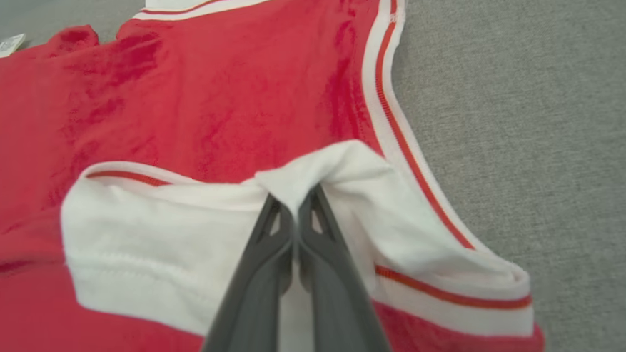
[request] I want to know how far pixel 470,83 is from pixel 115,94.
1) 8.1 inches
2) 17.8 inches
[reply] 1
[request] Range to pixel 504,21?
1) 25.7 inches
2) 3.9 inches
3) 13.7 inches
4) 7.4 inches
[reply] 4
[request] Is pixel 297,48 nearer than 4.3 inches to the camera or not?
1) Yes
2) No
[reply] 2
[request] Which is the more distant of pixel 470,83 and pixel 90,91?
1) pixel 470,83
2) pixel 90,91
[reply] 2
[request] Tell me the distance from the viewpoint to pixel 115,94.
1) 5.5 inches
2) 8.4 inches
[reply] 2
[request] how far is it pixel 297,48 to pixel 504,21
1) 4.3 inches
2) 2.7 inches
[reply] 1
[request] Given 20 inches, is pixel 278,23 nearer the camera than that?
1) Yes
2) No
[reply] 1
